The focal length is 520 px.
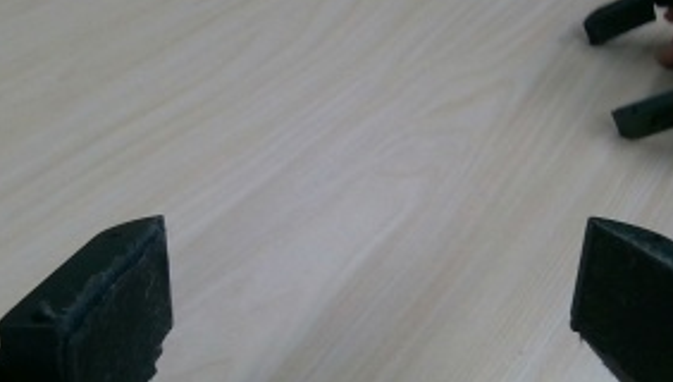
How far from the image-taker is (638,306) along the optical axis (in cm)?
7.9

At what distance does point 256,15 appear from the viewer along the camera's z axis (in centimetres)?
34.0

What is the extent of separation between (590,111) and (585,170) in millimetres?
51

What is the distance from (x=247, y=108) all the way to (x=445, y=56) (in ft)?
0.444

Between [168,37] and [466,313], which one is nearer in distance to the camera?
[466,313]

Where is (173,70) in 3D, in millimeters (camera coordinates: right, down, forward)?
(-95, -70, 303)

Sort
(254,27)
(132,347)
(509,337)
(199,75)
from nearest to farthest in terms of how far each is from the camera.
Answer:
(132,347), (509,337), (199,75), (254,27)

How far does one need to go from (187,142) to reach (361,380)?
0.495 ft

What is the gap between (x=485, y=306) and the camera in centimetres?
23.8

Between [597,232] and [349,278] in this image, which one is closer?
[597,232]

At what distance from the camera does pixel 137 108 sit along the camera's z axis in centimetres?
28.3

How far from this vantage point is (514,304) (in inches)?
9.46

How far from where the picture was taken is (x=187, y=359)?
208 mm

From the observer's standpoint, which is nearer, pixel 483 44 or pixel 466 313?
pixel 466 313

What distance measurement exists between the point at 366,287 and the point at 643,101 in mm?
192

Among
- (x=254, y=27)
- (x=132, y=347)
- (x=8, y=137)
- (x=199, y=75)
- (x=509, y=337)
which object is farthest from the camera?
(x=254, y=27)

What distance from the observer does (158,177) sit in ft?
0.849

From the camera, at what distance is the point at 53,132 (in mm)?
268

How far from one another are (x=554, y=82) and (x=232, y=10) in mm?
213

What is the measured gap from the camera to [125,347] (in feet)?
0.246

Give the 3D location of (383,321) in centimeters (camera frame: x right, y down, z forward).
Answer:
(2.1, 5.8, 22.8)

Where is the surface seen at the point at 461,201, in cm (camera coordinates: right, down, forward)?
(6.5, 0.6, 27.2)

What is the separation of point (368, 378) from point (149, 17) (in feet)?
0.837
